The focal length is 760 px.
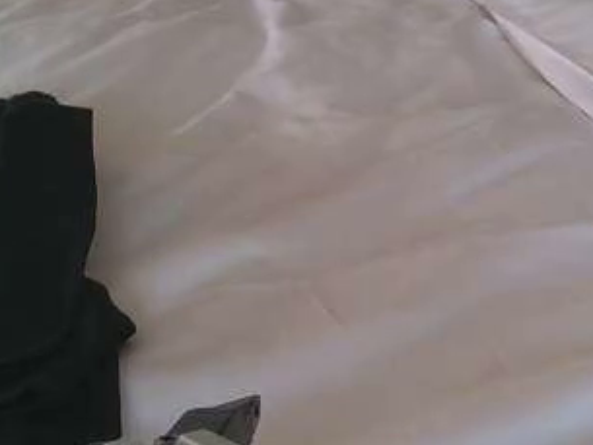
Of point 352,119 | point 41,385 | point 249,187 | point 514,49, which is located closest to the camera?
point 41,385

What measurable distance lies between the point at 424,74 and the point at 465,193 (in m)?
0.210

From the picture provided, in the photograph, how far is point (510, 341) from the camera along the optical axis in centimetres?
31.0

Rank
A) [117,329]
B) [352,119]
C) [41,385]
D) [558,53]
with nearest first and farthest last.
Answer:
1. [41,385]
2. [117,329]
3. [352,119]
4. [558,53]

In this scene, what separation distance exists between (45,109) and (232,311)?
17.4 cm

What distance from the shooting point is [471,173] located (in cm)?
44.2

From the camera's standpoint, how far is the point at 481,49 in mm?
660

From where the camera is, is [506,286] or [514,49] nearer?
[506,286]

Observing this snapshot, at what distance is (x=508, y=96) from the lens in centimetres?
56.8

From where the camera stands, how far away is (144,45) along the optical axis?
2.244 ft

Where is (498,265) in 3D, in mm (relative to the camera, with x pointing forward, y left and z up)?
(360, -98, -21)

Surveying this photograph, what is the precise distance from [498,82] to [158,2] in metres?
0.399

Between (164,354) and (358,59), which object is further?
(358,59)

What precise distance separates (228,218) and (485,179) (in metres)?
0.148

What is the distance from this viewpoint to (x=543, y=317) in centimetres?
32.2

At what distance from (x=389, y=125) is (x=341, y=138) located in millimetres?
37

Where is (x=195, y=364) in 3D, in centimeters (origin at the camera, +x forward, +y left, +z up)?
(31.5, 4.0, -5.8)

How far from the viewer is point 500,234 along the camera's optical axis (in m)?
0.384

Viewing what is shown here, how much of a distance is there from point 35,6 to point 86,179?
45.5 centimetres

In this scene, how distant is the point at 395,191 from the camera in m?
0.430

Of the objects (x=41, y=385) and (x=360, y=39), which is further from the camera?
(x=360, y=39)

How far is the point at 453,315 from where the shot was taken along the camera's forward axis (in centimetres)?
32.8

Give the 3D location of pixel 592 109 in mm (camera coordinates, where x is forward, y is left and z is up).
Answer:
(518, -210, 81)
